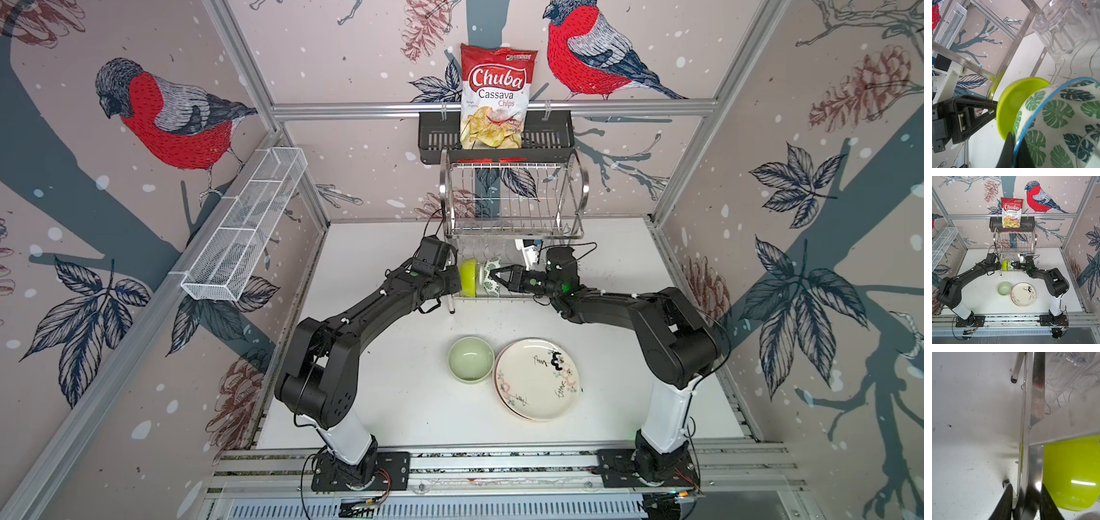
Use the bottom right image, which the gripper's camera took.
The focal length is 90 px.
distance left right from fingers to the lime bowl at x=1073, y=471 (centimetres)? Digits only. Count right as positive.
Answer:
4.7
